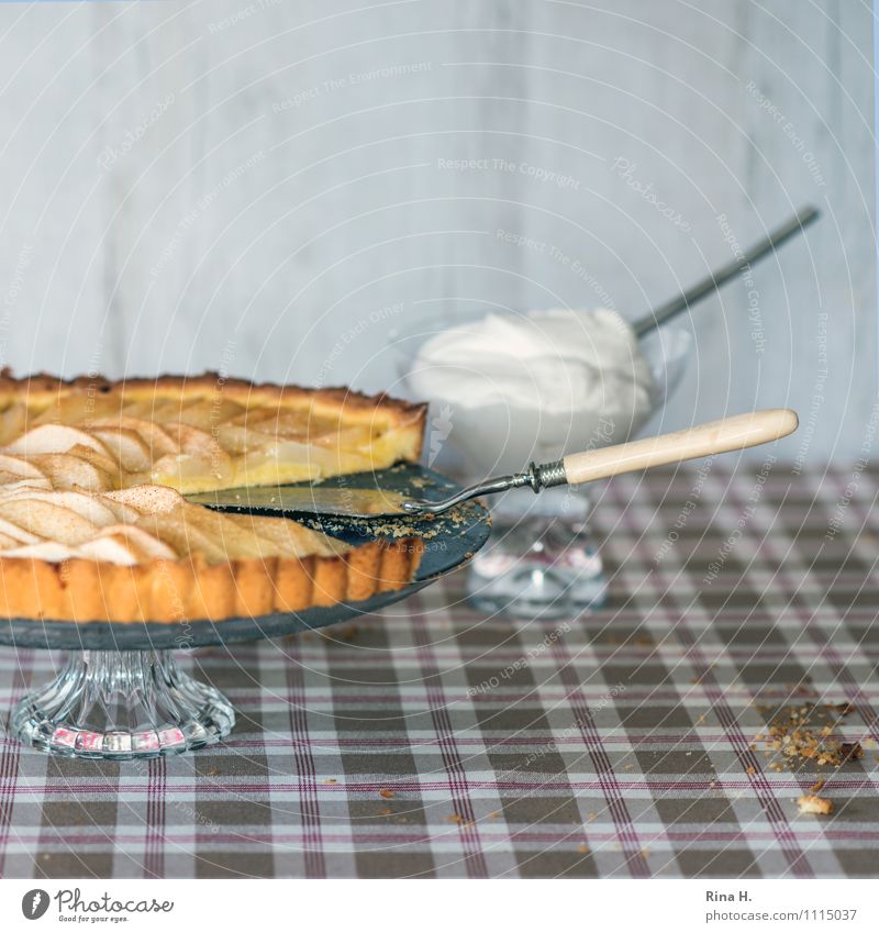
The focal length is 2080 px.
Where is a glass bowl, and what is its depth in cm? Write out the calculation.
Pixel: (516, 437)
Edge pixels: (512, 312), (547, 615)
Apparent size = sqrt((547 - 512)^2 + (615 - 312)^2) = 305 px
Physical size ≈ 14.2 cm
Depth = focal length * physical size / apparent size = 2080 * 14.2 / 305 = 96.8 cm
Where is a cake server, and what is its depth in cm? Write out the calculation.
Pixel: (533, 474)
Edge pixels: (190, 500), (792, 430)
Apparent size = sqrt((792 - 190)^2 + (500 - 430)^2) = 606 px
Physical size ≈ 23.2 cm
Depth = focal length * physical size / apparent size = 2080 * 23.2 / 606 = 79.6 cm
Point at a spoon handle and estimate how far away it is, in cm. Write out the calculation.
Pixel: (682, 445)
Edge pixels: (566, 471), (797, 419)
Apparent size = sqrt((797 - 566)^2 + (471 - 419)^2) = 237 px
Physical size ≈ 9.0 cm
Depth = focal length * physical size / apparent size = 2080 * 9.0 / 237 = 79.0 cm
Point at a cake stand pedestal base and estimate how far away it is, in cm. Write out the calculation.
Pixel: (122, 708)
Edge pixels: (14, 710), (230, 706)
Apparent size = sqrt((230 - 14)^2 + (710 - 706)^2) = 216 px
Physical size ≈ 8.4 cm
Depth = focal length * physical size / apparent size = 2080 * 8.4 / 216 = 80.9 cm
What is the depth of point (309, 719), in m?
0.829
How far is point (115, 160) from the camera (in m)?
1.136
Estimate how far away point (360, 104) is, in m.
1.137
